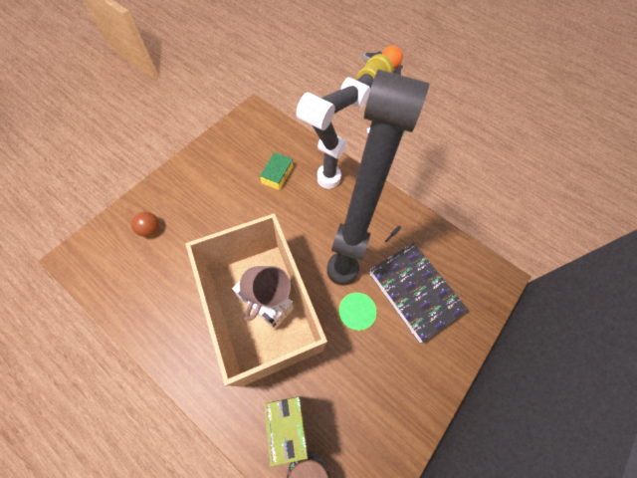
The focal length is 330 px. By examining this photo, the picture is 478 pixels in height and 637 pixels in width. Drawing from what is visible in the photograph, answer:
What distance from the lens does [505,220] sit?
1.820 meters

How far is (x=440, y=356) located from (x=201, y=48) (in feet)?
8.116

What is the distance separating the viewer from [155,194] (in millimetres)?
949

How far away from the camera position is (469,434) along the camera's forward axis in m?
0.668

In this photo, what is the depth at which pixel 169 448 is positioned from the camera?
131.9 cm

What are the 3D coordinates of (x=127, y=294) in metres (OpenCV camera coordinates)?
(-0.475, 0.138, 0.826)

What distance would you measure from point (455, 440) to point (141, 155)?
1.997 m

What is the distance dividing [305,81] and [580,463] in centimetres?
228.3

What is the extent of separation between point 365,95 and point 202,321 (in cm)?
67.3

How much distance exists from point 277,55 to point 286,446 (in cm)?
240.5

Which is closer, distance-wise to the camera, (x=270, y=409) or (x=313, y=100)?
(x=270, y=409)

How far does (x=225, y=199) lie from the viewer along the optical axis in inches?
37.45

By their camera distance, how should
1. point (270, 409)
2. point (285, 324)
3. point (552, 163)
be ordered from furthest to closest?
point (552, 163) > point (285, 324) > point (270, 409)

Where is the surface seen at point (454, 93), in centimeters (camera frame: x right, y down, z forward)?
(91.0, -97.7, 222.0)

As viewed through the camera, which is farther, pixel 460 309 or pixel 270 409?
pixel 460 309

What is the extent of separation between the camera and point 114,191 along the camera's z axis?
1.803 metres

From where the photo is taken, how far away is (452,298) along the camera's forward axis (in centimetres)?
82.8

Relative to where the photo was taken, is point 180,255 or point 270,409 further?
point 180,255

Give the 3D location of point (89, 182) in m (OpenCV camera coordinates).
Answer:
(-1.260, -0.309, 1.820)

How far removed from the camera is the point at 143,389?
1403mm

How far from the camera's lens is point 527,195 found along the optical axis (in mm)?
1894

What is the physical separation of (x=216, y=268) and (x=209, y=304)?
186mm

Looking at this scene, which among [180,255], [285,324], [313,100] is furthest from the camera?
[180,255]
